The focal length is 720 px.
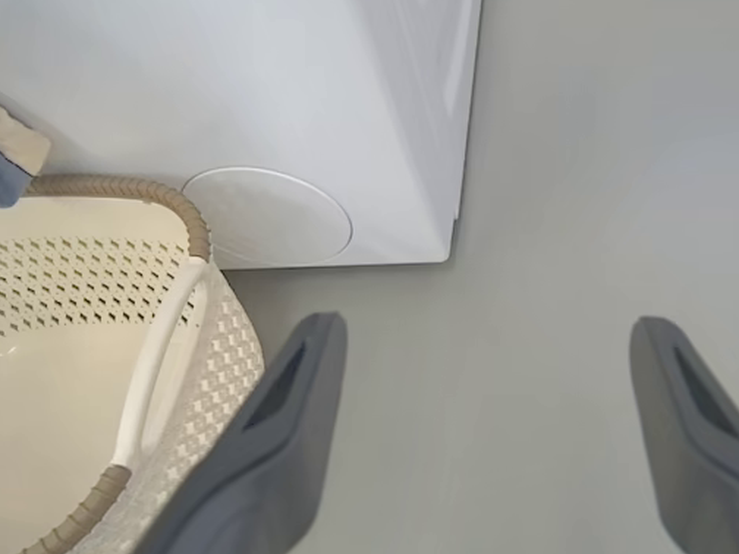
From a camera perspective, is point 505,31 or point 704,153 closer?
point 704,153

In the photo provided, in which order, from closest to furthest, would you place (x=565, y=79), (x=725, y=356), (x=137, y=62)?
1. (x=137, y=62)
2. (x=725, y=356)
3. (x=565, y=79)

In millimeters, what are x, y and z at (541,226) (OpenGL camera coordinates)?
(117, 34, -476)

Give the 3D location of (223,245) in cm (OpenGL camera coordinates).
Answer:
(-9.5, 2.1, -49.0)

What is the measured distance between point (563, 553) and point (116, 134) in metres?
0.328

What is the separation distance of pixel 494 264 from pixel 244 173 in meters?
0.171

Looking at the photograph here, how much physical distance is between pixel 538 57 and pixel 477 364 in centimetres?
26.4

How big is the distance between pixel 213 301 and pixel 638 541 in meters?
0.251

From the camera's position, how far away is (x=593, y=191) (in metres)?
0.477

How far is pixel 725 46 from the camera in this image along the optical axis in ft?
1.653

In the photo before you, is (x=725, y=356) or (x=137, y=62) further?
(x=725, y=356)

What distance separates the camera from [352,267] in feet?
1.655

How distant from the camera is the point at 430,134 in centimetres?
40.0

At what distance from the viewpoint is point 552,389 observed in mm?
419

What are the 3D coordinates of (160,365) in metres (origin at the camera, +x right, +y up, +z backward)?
(-0.092, -0.039, -0.338)

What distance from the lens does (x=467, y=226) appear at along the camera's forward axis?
49.4 centimetres

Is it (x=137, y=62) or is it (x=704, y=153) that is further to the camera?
(x=704, y=153)

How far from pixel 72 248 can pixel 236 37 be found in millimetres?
221

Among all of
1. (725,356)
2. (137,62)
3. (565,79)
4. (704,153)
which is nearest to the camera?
(137,62)

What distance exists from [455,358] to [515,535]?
0.110 metres

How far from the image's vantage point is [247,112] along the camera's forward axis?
374 mm

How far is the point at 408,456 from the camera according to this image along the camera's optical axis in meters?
0.427

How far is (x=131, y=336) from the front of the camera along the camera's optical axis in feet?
1.767
